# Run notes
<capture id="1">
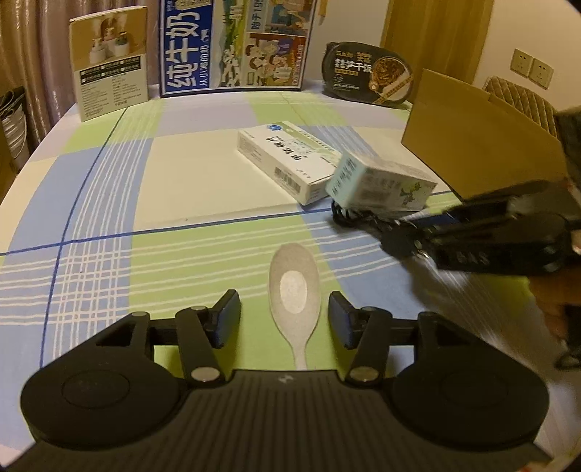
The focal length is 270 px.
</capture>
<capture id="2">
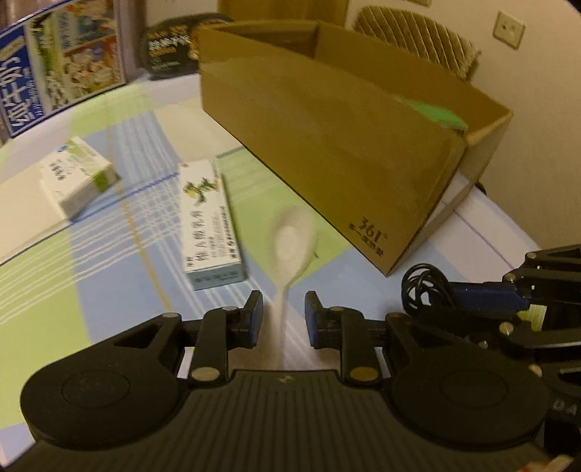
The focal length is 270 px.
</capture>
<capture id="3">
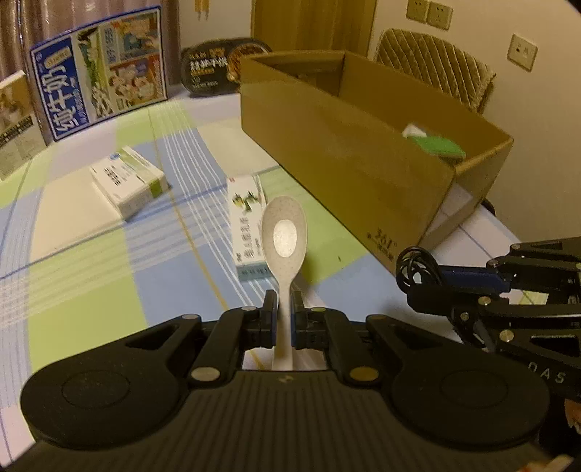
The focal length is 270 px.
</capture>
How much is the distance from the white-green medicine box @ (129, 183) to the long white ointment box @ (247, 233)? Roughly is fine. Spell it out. One hundred sixty-nine millimetres.
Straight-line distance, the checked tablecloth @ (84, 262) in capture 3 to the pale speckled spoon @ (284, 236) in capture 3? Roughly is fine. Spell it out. Two hundred twenty-seven millimetres.
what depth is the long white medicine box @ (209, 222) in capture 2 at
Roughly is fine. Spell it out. One hundred ninety-seven millimetres.
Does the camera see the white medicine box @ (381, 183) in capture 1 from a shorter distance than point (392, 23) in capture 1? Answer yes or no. Yes.
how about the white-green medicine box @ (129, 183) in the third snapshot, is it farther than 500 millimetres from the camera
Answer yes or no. No.
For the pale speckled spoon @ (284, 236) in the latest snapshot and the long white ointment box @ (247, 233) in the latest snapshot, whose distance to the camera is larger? The long white ointment box.
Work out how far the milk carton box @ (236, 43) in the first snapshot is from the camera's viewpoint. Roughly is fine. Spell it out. Three hundred eighty-nine millimetres.
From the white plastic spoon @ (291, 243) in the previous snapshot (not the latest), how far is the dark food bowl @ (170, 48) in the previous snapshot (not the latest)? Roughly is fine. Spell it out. Four hundred sixty-five millimetres.
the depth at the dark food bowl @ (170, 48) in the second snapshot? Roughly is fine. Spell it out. Four hundred two millimetres.
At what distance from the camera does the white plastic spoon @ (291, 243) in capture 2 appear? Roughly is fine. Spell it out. Two hundred twenty-five millimetres.
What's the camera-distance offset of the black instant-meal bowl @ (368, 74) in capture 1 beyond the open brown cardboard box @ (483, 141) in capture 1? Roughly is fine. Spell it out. Two hundred thirty-one millimetres.
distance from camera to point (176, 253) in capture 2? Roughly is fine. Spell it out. Two hundred seven millimetres.
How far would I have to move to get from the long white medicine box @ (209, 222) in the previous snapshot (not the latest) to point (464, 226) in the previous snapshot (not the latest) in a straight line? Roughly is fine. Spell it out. Two hundred sixty-nine millimetres.
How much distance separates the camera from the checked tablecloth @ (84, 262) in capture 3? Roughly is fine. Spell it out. Two hundred thirty-seven millimetres.
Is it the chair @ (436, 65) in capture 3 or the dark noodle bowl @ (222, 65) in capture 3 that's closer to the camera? The dark noodle bowl.
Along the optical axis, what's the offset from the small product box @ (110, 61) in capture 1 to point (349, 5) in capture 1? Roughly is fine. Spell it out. Three hundred eighteen millimetres.
